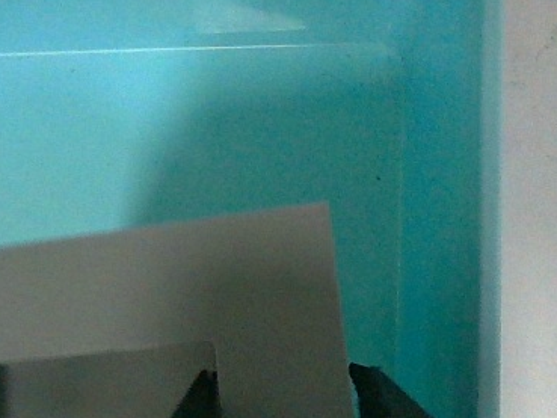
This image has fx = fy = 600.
Query: If you measured from the camera, would the spot at pixel <272, 2> or the spot at pixel <91, 378> be closer?
(1) the spot at pixel <272, 2> (2) the spot at pixel <91, 378>
Result: (2) the spot at pixel <91, 378>
Query: From the camera's point of view, which is nearer: the spot at pixel <258, 243> or the spot at pixel <8, 199>?
(1) the spot at pixel <8, 199> (2) the spot at pixel <258, 243>
Result: (2) the spot at pixel <258, 243>
Query: What distance separates the spot at pixel <9, 230> from the camera?
(1) 236 mm (2) 58 mm (3) 117 mm
Result: (1) 236 mm
Query: Work out how far the spot at pixel <230, 100> is from the camera's viewpoint.
(1) 239 mm (2) 424 mm (3) 752 mm
Result: (1) 239 mm
Query: From the camera, how far is the spot at pixel <526, 353>?
(1) 1011 mm (2) 212 mm (3) 463 mm
Result: (2) 212 mm
